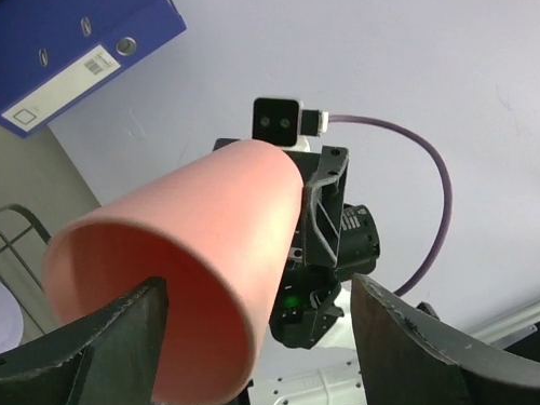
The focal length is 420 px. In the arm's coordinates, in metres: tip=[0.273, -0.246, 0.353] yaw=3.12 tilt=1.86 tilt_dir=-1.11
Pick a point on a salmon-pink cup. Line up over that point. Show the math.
Salmon-pink cup: pixel (208, 228)
Going straight down, the gripper lands at: (256, 283)
Gap right in the image ≈ -0.029 m
Gap up in the image ≈ -0.011 m (measured in the arm's xy plane; from this camera angle, the point appears above the landing spot)
Image right, in the arm's axes = (cos(yaw), sin(yaw)) = (cos(3.12), sin(3.12)) = (-1.000, 0.022)
Image up, in the arm's axes = (-sin(yaw), cos(yaw)) = (-0.022, -1.000)
Move = gap right × image right + gap up × image up = -0.029 × (-1.000, 0.022) + (-0.011) × (-0.022, -1.000) = (0.029, 0.010) m
Target = tip + move = (0.273, -0.246) + (0.029, 0.010) = (0.302, -0.236) m
Length of the move = √(0.029² + 0.010²) = 0.031 m
Already lined up (within 0.02 m)? 0.031 ≥ 0.02, so no
